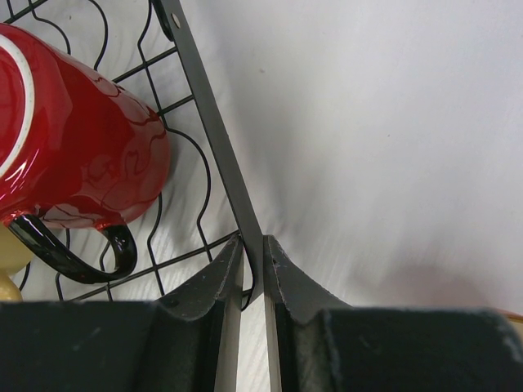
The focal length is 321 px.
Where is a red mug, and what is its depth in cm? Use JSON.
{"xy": [74, 138], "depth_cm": 13.0}
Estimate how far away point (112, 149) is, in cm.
15.0
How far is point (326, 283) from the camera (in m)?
0.194
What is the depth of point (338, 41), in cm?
20.6
